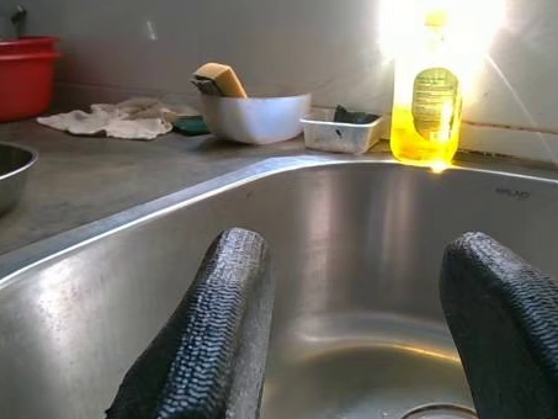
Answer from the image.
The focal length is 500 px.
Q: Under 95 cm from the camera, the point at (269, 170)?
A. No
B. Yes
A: B
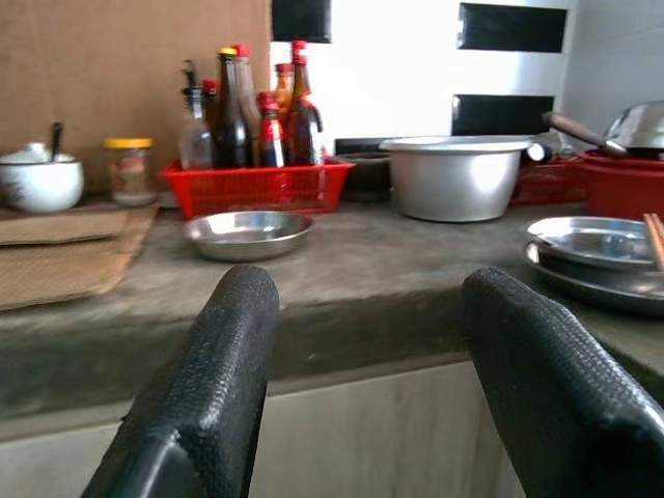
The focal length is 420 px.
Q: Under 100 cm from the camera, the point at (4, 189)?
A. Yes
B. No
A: A
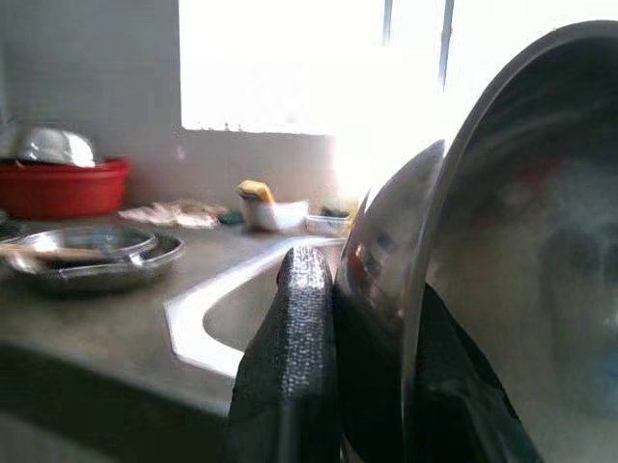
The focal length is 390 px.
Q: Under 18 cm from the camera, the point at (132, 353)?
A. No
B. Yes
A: A
